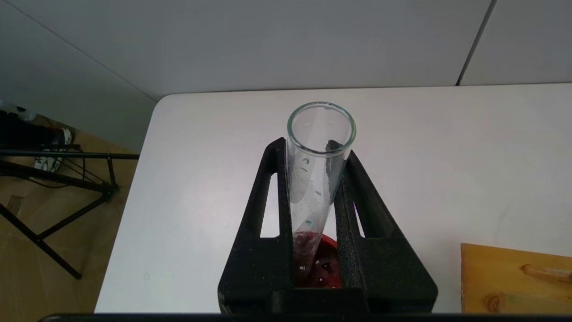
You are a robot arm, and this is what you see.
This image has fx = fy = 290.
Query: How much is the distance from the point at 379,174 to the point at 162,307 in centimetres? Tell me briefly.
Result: Looks like 28.3 cm.
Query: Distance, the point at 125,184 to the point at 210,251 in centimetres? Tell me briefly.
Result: approx 131.8 cm
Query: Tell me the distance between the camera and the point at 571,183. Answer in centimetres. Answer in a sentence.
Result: I'd estimate 24.5 cm.
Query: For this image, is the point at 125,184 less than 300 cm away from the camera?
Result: yes
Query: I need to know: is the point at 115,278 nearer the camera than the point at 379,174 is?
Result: no
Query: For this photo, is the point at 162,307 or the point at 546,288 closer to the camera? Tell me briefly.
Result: The point at 546,288, it seems.
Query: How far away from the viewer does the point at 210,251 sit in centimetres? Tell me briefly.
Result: About 32.9 cm from the camera.
